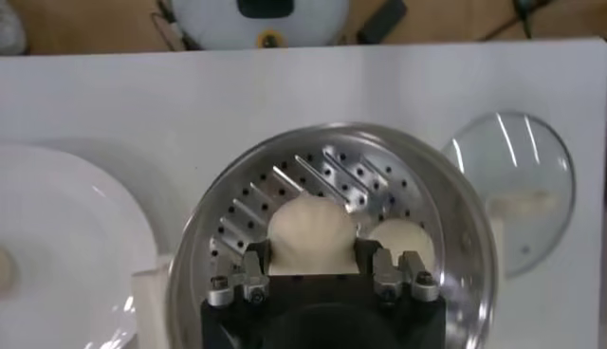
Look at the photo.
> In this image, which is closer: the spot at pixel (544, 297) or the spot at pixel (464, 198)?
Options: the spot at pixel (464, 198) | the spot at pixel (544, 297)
the spot at pixel (464, 198)
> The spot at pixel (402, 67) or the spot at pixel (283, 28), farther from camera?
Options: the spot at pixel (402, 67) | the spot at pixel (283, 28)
the spot at pixel (283, 28)
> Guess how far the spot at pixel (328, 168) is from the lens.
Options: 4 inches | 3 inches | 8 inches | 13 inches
13 inches
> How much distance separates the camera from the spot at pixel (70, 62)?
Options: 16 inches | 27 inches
16 inches
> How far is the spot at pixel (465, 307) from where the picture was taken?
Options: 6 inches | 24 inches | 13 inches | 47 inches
13 inches
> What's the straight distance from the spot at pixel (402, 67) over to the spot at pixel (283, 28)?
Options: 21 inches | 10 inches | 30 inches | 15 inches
21 inches
